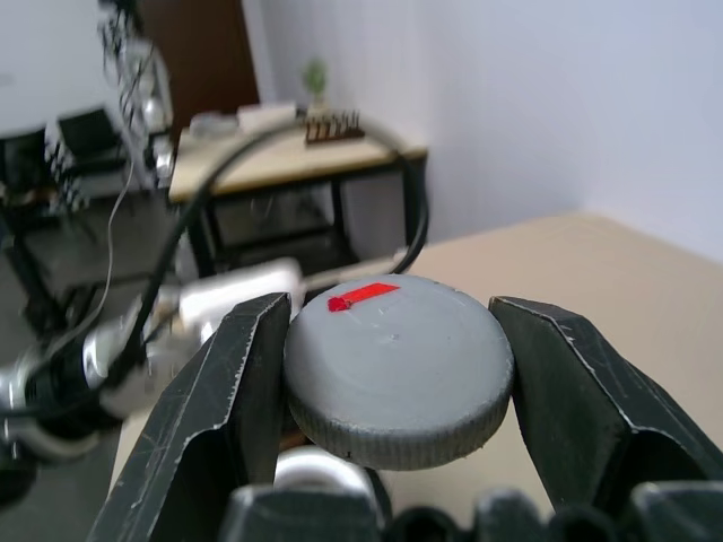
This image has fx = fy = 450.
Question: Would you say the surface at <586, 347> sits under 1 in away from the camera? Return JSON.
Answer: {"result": false}

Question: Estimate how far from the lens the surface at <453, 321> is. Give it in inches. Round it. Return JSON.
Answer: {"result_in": 4}

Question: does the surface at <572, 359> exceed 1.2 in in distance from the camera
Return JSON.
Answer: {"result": true}

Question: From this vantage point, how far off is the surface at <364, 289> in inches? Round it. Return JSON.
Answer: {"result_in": 4}

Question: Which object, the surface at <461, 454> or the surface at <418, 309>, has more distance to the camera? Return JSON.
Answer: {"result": "surface at <418, 309>"}

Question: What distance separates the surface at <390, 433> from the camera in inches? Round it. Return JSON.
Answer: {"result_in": 3}

